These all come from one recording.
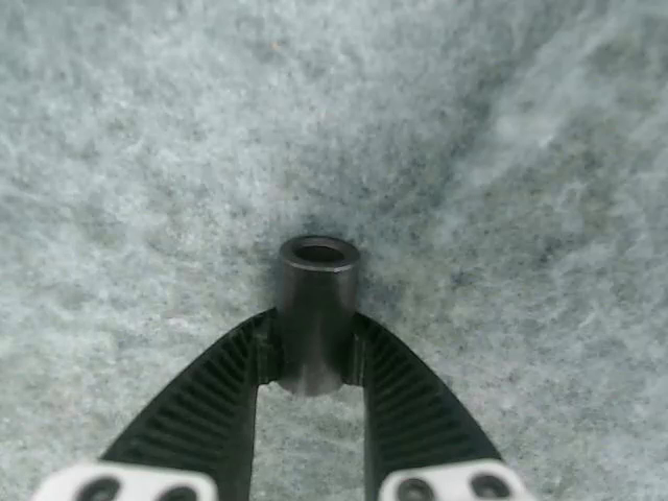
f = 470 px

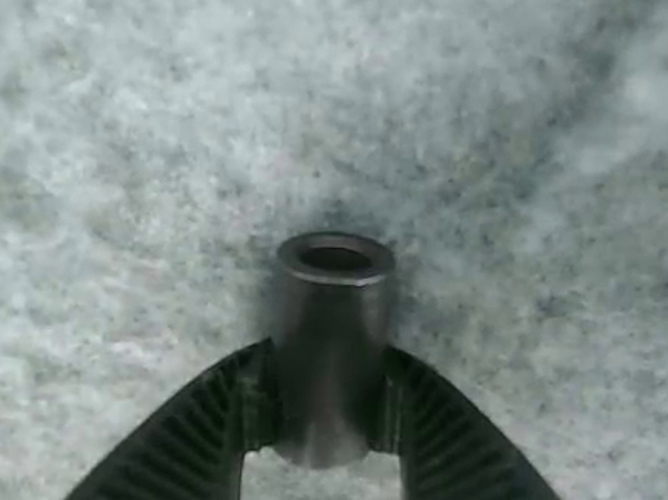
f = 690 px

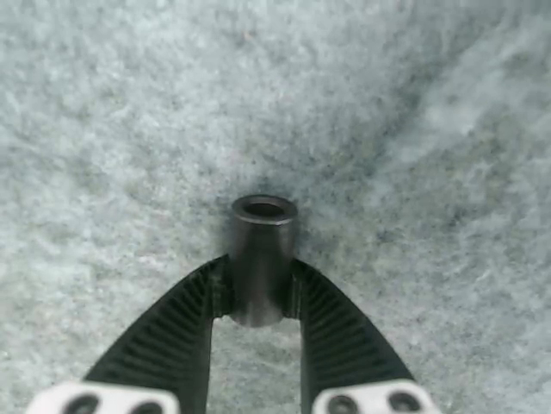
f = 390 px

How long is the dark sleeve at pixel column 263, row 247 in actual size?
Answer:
It's about 39 millimetres long.
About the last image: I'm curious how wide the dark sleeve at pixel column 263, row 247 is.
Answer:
17 millimetres or so.
